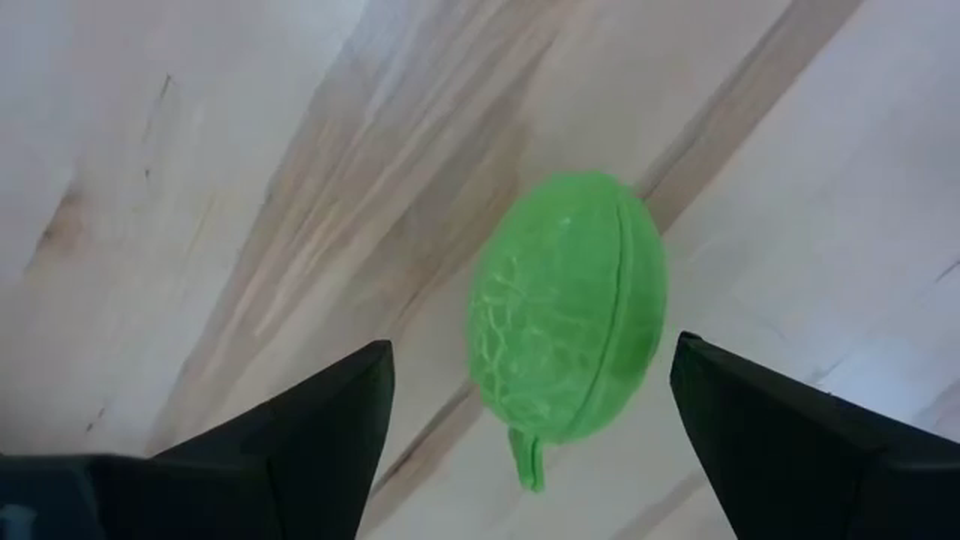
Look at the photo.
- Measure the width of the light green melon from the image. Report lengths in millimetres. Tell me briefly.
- 58mm wide.
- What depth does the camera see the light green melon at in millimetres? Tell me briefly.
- Approximately 105mm.
